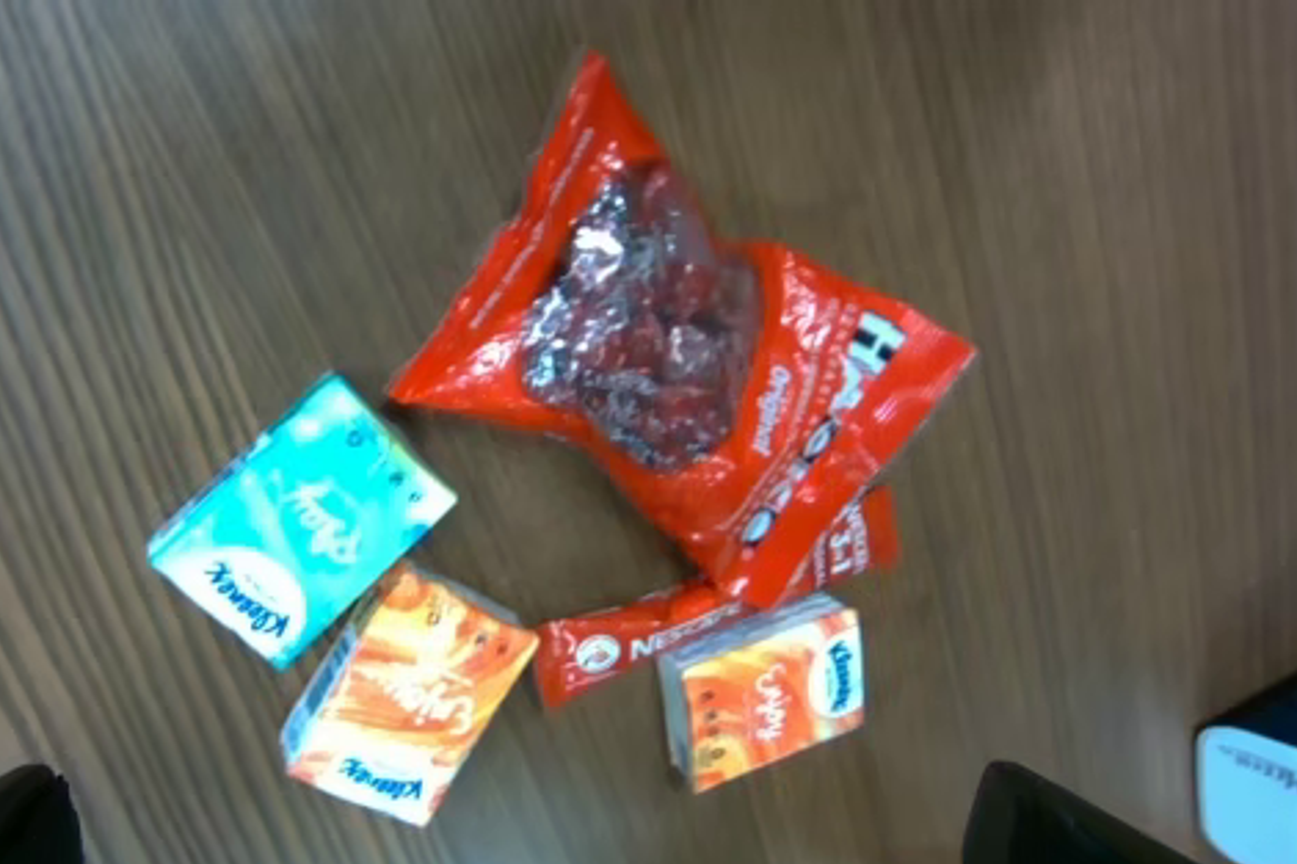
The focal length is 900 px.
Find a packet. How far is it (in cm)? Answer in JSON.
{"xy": [431, 650], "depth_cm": 27.6}
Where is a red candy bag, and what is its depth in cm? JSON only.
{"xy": [660, 343], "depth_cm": 26.6}
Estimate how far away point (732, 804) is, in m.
0.36
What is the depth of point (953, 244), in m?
0.33
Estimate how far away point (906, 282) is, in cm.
33.2
